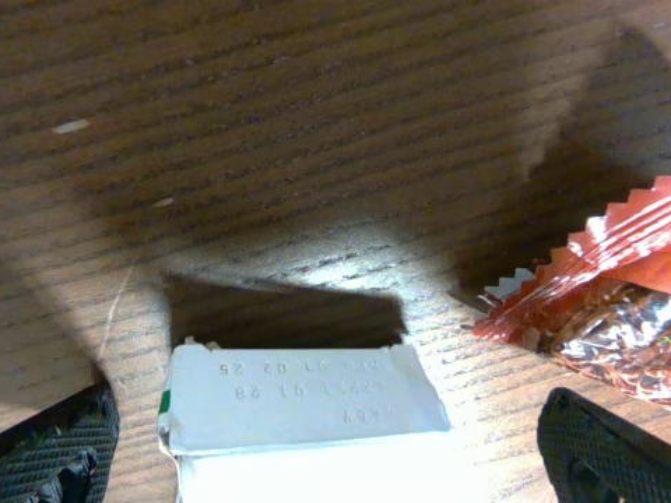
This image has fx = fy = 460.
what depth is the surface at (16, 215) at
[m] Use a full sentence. The surface at (16, 215) has a depth from the camera of 0.073 meters.
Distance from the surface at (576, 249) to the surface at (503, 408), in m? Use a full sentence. distance from the surface at (503, 408) to the surface at (576, 249) is roughly 0.053 meters
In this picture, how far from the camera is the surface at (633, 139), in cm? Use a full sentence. Measured from the camera, the surface at (633, 139) is 8.7 centimeters away.
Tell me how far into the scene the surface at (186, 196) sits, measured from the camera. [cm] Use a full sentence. The distance from the camera to the surface at (186, 196) is 7.7 centimeters.
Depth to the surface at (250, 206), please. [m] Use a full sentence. Measured from the camera, the surface at (250, 206) is 0.079 meters away.
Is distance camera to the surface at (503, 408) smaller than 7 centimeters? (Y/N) N
